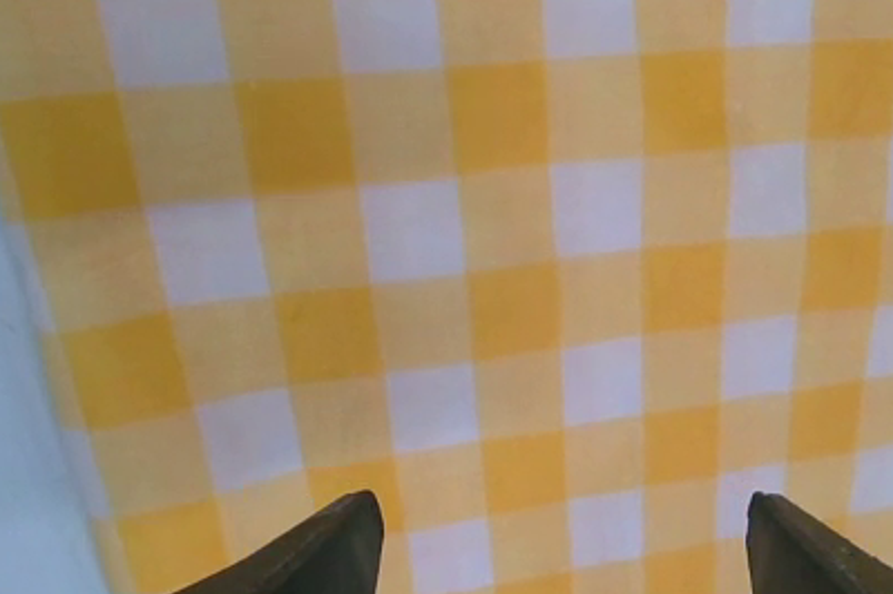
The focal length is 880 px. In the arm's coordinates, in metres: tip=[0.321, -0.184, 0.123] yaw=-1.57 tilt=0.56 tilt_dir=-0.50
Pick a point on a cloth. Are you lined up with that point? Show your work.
Cloth: at (557, 204)
Going straight down, the gripper lands at: (458, 332)
Gap right in the image ≈ 0.028 m
Gap up in the image ≈ 0.033 m
Image right, in the arm's axes = (cos(yaw), sin(yaw)) = (cos(-1.57), sin(-1.57)) = (0.001, -1.000)
Image up, in the arm's axes = (-sin(yaw), cos(yaw)) = (1.000, 0.001)
Move = gap right * image right + gap up * image up = 0.028 * (0.001, -1.000) + 0.033 * (1.000, 0.001) = (0.033, -0.028) m
Target = tip + move = (0.321, -0.184) + (0.033, -0.028) = (0.354, -0.212) m
Length of the move = sqrt(0.033^2 + (-0.028)^2) = 0.043 m
Lined up (within 0.02 m)? 0.043 >= 0.02, so no
